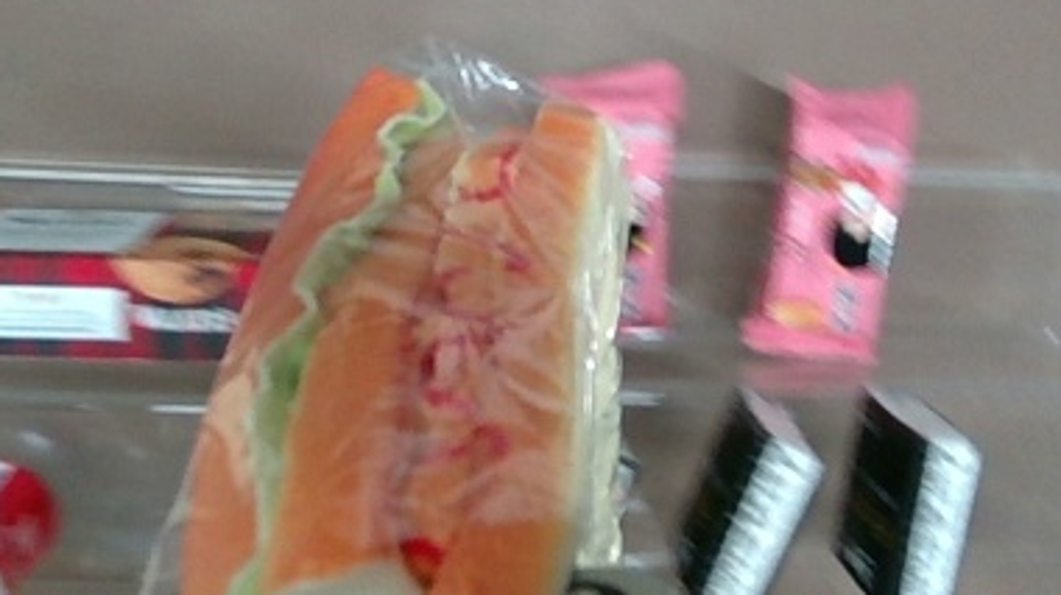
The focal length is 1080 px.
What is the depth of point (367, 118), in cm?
17.4
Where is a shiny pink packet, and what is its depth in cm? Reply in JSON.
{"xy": [841, 191], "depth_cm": 46.6}
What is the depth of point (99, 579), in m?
0.51
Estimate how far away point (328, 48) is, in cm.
50.6
